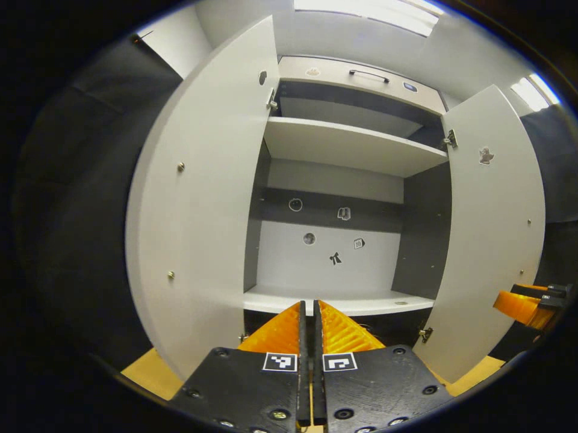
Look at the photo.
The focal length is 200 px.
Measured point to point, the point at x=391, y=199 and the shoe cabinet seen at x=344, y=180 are 17 cm apart.
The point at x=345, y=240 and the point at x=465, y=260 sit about 35 cm from each other.
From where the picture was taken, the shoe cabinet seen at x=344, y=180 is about 56 cm away.
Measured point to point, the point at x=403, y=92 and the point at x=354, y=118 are 18 cm apart.
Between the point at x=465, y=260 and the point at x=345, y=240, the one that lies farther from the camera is the point at x=345, y=240.
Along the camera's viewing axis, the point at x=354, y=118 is 46 cm out.
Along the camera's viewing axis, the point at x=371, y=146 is 37 cm out.
